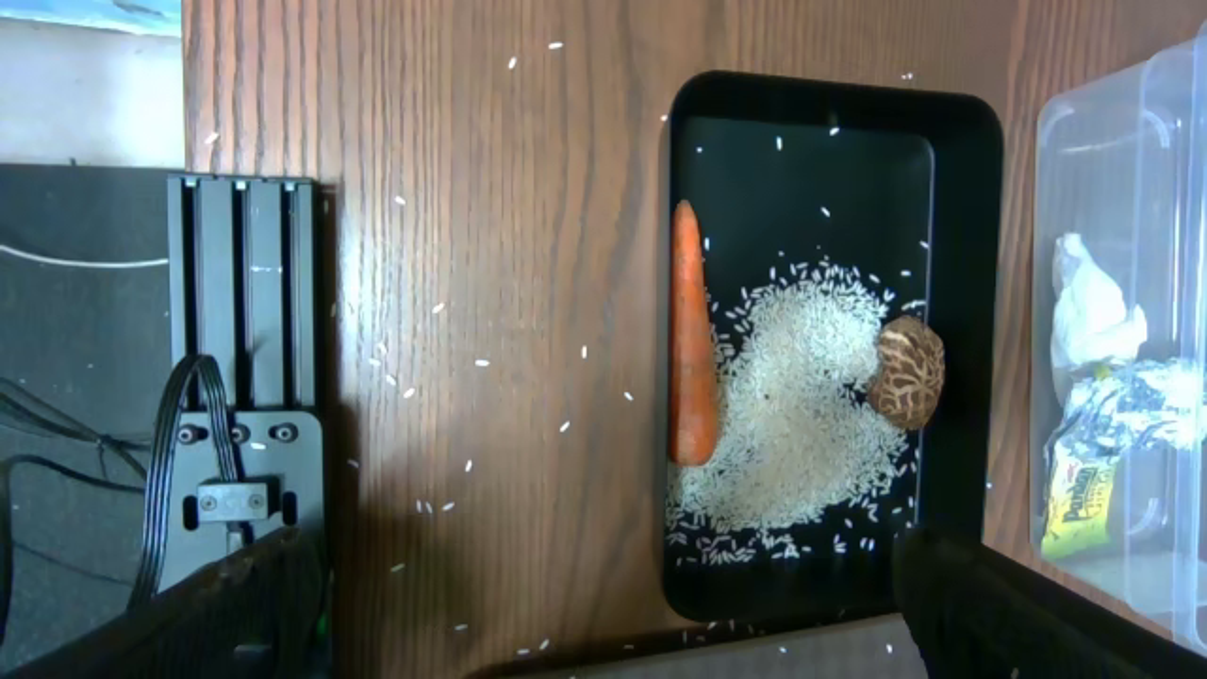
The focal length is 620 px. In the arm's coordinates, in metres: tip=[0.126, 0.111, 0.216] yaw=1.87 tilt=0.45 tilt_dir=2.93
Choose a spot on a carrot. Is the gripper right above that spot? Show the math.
Carrot: at (693, 368)
Going straight down, the gripper lands at: (506, 375)
Offset right in the picture ~ 0.092 m
Offset up in the picture ~ 0.005 m
Picture right, in the arm's axes = (cos(yaw), sin(yaw)) = (cos(1.87), sin(1.87)) = (-0.295, 0.956)
Picture up, in the arm's axes = (-sin(yaw), cos(yaw)) = (-0.956, -0.295)
Move = offset right * picture right + offset up * picture up = 0.092 * (-0.295, 0.956) + 0.005 * (-0.956, -0.295) = (-0.032, 0.086) m
New position = tip + move = (0.126, 0.111) + (-0.032, 0.086) = (0.094, 0.197) m
Length of the move = sqrt((-0.032)**2 + 0.086**2) = 0.092 m
Lined up (within 0.02 m)? 0.092 >= 0.02, so no
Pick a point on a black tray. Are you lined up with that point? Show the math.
Black tray: at (902, 172)
Going straight down, the gripper lands at: (506, 375)
Offset right in the picture ~ 0.224 m
Offset up in the picture ~ 0.114 m
Picture right, in the arm's axes = (cos(yaw), sin(yaw)) = (cos(1.87), sin(1.87)) = (-0.295, 0.956)
Picture up, in the arm's axes = (-sin(yaw), cos(yaw)) = (-0.956, -0.295)
Move = offset right * picture right + offset up * picture up = 0.224 * (-0.295, 0.956) + 0.114 * (-0.956, -0.295) = (-0.175, 0.181) m
New position = tip + move = (0.126, 0.111) + (-0.175, 0.181) = (-0.049, 0.292) m
Length of the move = sqrt((-0.175)**2 + 0.181**2) = 0.252 m
Lined up (within 0.02 m)? 0.252 >= 0.02, so no
